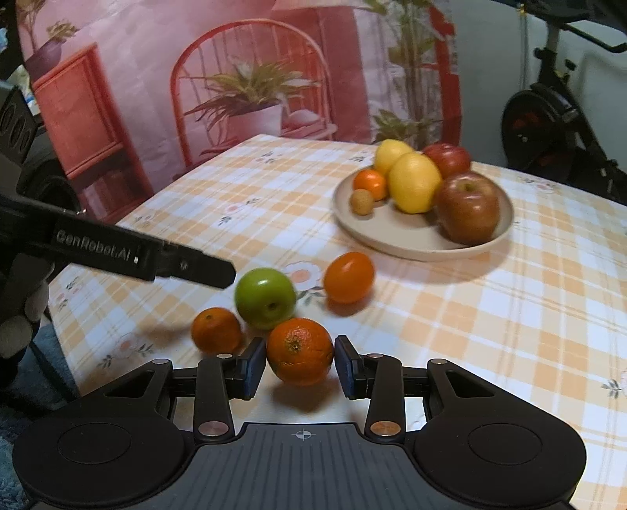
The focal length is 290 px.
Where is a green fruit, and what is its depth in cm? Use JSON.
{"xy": [264, 293], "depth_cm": 19.6}
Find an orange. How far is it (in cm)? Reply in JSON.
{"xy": [299, 349], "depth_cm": 13.2}
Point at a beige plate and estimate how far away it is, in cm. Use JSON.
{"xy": [395, 232], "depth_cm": 27.1}
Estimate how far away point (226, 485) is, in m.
0.041
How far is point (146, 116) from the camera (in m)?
0.563
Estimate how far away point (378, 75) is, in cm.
67.7
